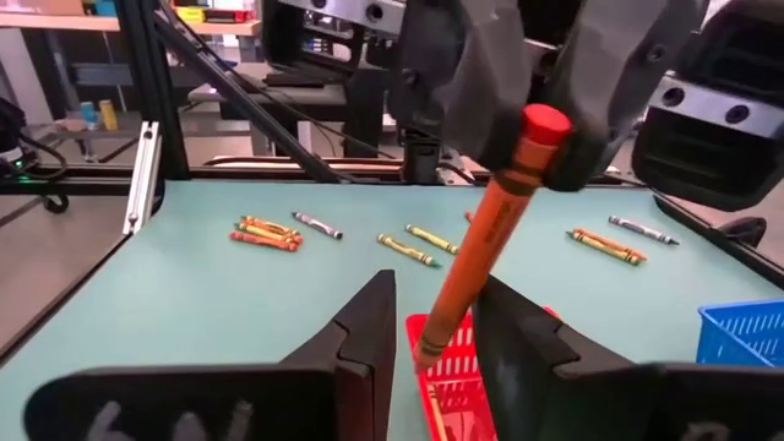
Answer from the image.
How far off is the orange-red crayon at [483, 233] from the fingertips in each gripper direction in centimeters?
=> 0.7 cm to the right; 2.5 cm up; 1.9 cm back
